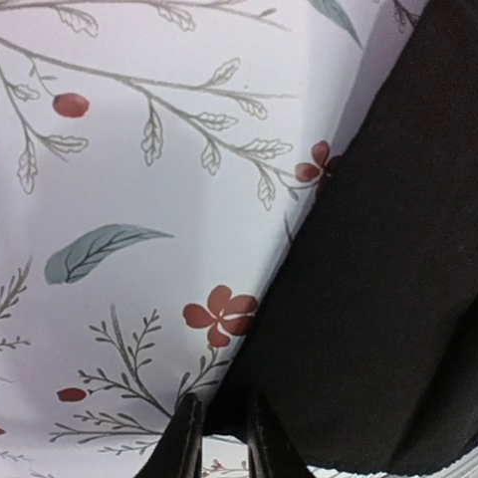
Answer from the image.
[request] How far is the cloth near (x=393, y=346) beyond where the jaws currently end, along the gripper axis?
[reply] 0.016 m
[request] State whether the cloth near (x=393, y=346) appears left or right of the gripper.
[reply] right
[request] Where is the cloth near (x=393, y=346) vertically relative to where my hand is pointing, in the wrist camera image?
[reply] 0.006 m up
